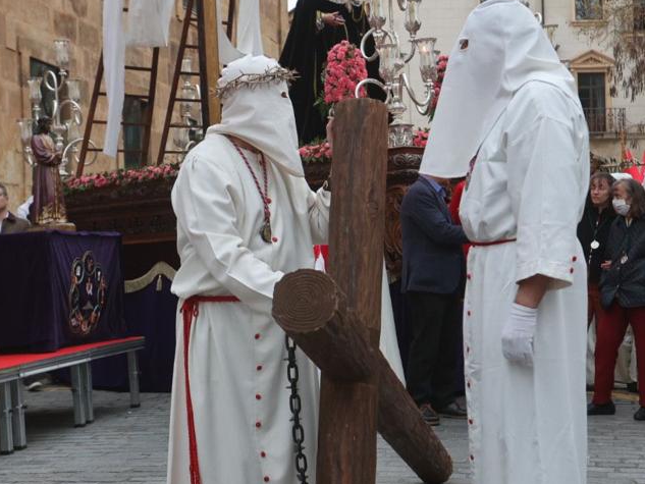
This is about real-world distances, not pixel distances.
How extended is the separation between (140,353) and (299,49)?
3646 mm

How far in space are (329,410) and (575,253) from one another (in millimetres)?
1023

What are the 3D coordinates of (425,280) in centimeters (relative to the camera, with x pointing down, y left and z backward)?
(30, -80, -821)

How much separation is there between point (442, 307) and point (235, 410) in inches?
178

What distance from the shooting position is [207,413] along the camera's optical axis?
394cm

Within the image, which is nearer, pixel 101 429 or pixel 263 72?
pixel 263 72

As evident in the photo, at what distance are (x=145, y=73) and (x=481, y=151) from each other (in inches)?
666

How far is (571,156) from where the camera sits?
3.69 metres

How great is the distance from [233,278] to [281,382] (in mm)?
497

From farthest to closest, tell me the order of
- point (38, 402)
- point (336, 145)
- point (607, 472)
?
point (38, 402) → point (607, 472) → point (336, 145)

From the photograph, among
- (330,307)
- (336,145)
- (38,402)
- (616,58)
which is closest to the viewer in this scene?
(330,307)

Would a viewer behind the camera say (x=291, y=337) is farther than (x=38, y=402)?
No

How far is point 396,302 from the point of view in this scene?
9.40m

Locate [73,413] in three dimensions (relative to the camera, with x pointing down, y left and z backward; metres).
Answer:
(1.49, 2.17, -9.04)

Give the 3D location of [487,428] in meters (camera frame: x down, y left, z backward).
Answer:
(0.67, -0.59, -3.75)

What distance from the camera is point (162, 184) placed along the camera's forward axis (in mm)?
10391

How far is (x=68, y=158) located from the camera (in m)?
11.9

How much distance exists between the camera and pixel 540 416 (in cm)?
367

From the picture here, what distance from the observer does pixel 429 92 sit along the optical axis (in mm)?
9462

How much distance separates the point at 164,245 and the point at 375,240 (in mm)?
7034

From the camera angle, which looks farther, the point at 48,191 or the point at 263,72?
the point at 48,191

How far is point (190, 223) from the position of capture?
3885 mm

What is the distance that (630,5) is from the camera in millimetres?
30659
